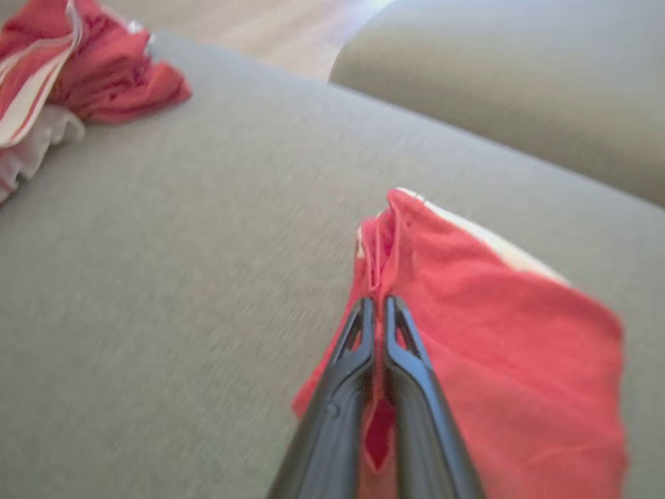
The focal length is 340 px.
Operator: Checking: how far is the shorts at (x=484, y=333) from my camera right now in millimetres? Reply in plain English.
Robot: Depth: 143 mm.
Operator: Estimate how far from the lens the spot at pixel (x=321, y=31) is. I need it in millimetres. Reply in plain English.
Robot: Approximately 1361 mm.
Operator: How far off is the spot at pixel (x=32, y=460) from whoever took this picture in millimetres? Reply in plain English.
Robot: It's 168 mm away.
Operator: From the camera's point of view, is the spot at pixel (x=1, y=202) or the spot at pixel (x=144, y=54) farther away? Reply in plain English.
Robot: The spot at pixel (x=144, y=54) is farther.
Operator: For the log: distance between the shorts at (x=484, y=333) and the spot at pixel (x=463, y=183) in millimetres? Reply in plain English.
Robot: I'd say 148 mm.
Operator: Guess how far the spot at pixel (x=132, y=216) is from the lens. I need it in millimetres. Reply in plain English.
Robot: I'd estimate 249 mm.
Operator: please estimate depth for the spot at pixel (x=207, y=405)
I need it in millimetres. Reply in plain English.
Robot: Looks like 172 mm.
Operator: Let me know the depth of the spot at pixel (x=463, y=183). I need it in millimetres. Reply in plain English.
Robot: Depth: 257 mm.
